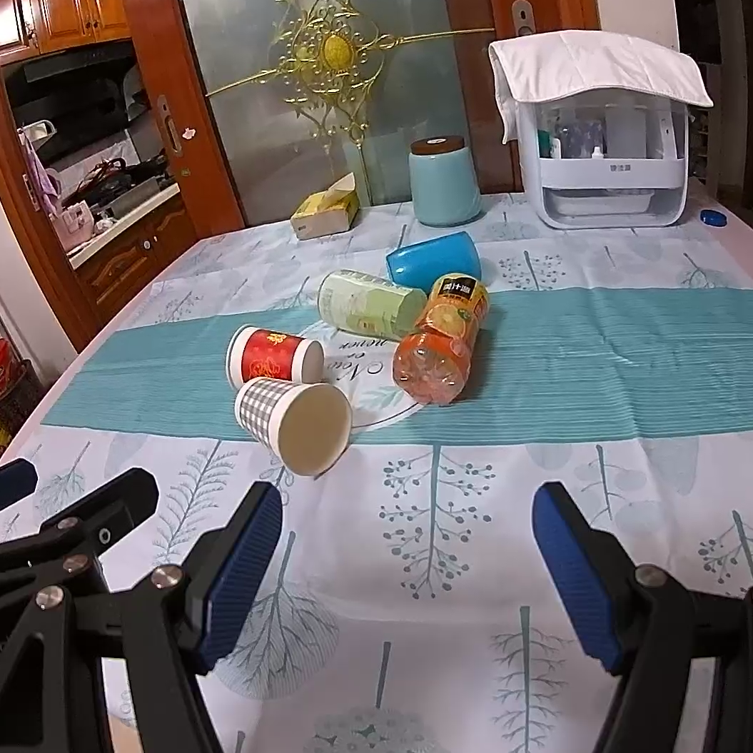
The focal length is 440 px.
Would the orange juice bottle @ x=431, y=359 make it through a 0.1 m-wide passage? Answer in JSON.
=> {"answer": true}
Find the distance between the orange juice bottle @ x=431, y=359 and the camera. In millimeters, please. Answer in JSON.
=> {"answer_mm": 344}
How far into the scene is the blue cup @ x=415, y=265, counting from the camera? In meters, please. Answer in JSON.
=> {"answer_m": 0.483}
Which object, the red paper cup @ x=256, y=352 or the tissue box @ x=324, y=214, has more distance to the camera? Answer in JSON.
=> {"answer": "tissue box"}
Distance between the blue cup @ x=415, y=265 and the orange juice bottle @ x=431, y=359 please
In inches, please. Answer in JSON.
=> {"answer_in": 7.0}
